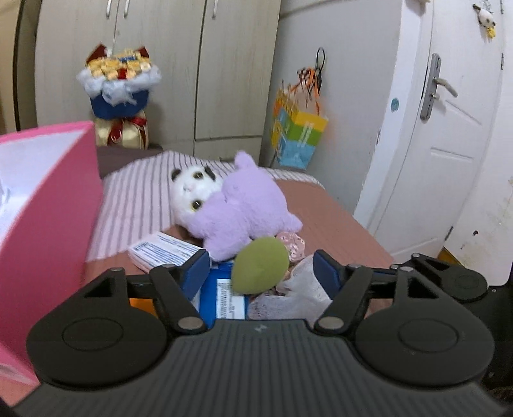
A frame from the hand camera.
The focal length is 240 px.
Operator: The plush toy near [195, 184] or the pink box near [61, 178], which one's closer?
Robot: pink box
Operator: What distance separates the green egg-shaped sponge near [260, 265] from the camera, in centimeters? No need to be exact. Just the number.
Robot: 17
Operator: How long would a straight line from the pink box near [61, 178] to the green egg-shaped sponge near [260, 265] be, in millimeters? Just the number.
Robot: 179
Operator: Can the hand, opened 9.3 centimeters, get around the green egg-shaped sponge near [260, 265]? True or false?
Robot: True
